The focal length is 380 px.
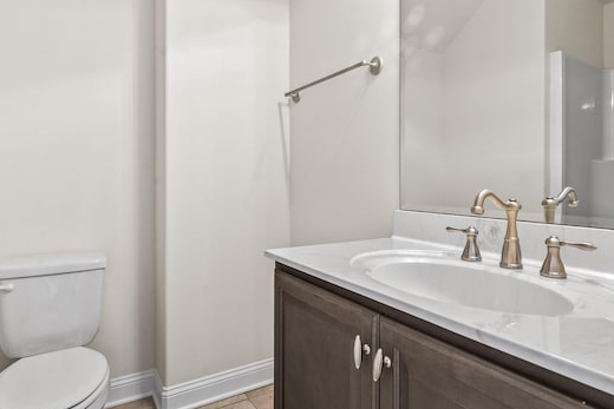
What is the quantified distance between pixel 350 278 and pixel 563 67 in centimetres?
80

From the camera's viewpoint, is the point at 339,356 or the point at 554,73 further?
the point at 554,73

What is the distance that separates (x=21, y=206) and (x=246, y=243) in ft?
3.32

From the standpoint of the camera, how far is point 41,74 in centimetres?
172

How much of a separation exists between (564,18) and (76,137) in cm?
192

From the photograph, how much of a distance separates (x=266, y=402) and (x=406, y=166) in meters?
1.35

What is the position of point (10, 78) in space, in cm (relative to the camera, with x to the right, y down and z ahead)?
(-128, -54, 166)

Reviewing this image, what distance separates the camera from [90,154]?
5.95 ft

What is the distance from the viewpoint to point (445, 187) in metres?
1.35

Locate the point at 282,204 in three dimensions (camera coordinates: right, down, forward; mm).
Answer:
(-134, 2, 2117)

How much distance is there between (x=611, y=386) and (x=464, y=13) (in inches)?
47.9

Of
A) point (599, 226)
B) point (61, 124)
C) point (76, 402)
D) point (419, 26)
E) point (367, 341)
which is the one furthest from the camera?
point (61, 124)

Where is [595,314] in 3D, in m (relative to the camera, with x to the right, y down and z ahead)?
(0.49, 0.19, 0.65)

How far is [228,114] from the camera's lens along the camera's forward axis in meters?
1.93

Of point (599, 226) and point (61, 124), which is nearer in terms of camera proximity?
point (599, 226)

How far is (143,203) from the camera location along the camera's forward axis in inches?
76.6

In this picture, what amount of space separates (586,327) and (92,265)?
5.70 ft

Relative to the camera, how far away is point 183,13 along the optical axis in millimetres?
1798

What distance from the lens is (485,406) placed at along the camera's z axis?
570 millimetres

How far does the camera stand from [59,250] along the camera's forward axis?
68.7 inches

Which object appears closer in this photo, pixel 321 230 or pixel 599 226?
pixel 599 226

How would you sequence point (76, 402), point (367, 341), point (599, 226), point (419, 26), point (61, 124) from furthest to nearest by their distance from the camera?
point (61, 124), point (419, 26), point (76, 402), point (599, 226), point (367, 341)

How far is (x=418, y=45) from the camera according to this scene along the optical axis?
1.43 meters
